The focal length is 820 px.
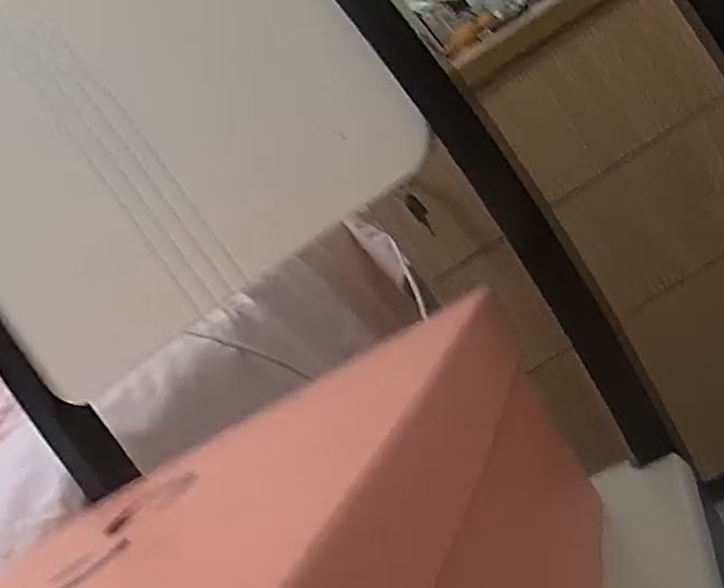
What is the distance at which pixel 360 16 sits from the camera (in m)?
0.369

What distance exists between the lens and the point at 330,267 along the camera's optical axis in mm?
987

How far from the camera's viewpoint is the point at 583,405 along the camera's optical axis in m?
0.860

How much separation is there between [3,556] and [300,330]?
17.23 inches

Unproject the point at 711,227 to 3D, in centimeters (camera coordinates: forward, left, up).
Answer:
(79.7, -35.8, 7.8)

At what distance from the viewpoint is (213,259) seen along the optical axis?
1.409 ft

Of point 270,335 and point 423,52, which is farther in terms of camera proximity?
point 270,335

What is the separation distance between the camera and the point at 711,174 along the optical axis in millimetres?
779

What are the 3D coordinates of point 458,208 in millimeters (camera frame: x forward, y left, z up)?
(824, -96, 87)

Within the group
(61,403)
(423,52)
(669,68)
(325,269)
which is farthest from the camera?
(325,269)

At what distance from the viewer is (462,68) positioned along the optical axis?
785mm

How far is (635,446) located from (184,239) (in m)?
0.253

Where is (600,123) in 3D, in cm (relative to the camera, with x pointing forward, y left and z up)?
(78.1, -23.5, 17.1)

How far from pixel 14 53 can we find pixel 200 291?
0.573ft

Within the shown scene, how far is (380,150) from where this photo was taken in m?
0.389

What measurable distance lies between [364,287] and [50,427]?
0.574m

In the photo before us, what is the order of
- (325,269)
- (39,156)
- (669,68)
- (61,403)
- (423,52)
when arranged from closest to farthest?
(423,52) < (39,156) < (61,403) < (669,68) < (325,269)

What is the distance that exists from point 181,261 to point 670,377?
605 millimetres

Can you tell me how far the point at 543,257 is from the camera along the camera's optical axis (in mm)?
375

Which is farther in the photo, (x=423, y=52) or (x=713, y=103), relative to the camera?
(x=713, y=103)

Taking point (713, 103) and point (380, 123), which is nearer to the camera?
point (380, 123)

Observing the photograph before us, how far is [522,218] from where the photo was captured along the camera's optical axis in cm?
37.2

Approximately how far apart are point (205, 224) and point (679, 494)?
0.880ft
